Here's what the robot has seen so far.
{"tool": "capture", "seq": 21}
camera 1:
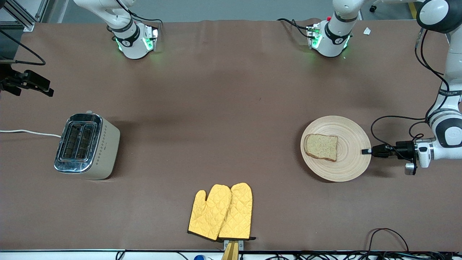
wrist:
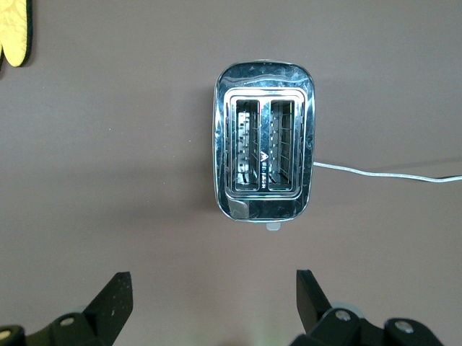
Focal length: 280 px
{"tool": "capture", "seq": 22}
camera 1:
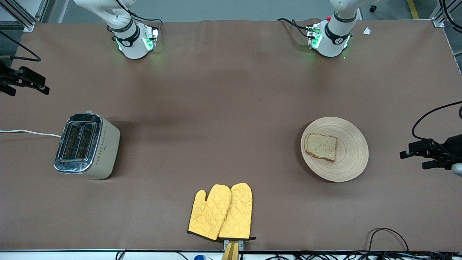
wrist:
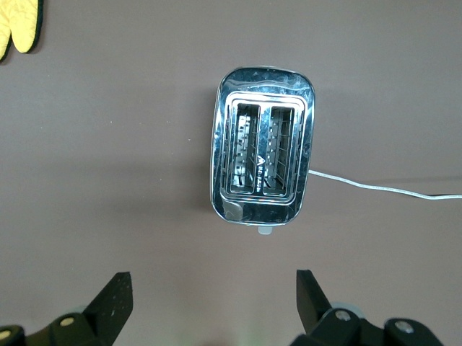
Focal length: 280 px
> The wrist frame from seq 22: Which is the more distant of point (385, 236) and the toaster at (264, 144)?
Point (385, 236) is the farther one.
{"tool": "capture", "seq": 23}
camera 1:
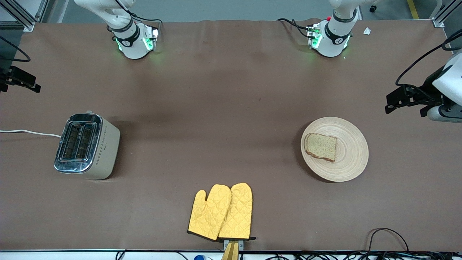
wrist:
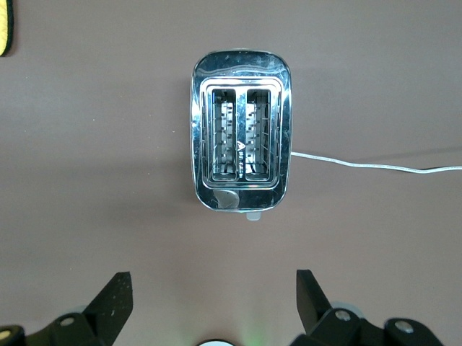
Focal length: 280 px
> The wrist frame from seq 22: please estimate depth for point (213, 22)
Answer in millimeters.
The camera is 571 mm from point (213, 22).
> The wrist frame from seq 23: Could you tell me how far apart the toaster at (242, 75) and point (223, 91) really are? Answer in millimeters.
About 39 mm.
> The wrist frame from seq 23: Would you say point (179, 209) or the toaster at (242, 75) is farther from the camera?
Point (179, 209) is further away.
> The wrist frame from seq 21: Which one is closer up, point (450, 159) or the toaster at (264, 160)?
That's the toaster at (264, 160).
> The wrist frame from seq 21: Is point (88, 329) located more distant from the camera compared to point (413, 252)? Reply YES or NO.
NO.
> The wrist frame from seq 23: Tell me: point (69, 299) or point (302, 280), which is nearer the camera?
That's point (302, 280).
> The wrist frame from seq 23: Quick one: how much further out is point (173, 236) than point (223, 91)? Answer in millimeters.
That's about 222 mm.
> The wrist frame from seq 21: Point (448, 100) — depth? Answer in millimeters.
Its depth is about 589 mm.
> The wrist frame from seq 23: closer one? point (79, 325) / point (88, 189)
Looks like point (79, 325).
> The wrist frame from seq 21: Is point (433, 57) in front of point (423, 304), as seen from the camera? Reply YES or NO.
YES.
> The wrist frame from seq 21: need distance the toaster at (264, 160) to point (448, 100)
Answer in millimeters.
That's roughly 462 mm.
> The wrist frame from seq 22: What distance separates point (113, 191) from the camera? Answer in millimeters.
It's about 627 mm away.
